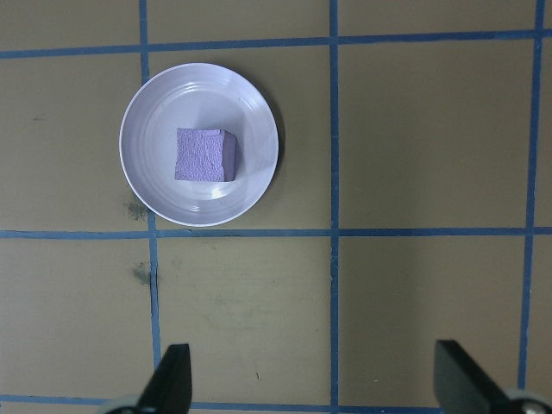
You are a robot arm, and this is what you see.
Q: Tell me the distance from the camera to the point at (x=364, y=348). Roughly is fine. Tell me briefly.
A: 21 inches, roughly.
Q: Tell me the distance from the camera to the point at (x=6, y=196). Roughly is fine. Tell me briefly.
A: 21 inches, roughly.
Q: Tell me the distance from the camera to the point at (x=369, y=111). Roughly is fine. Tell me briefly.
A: 20 inches, roughly.
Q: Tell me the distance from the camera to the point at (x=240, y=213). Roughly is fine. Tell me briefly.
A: 20 inches, roughly.
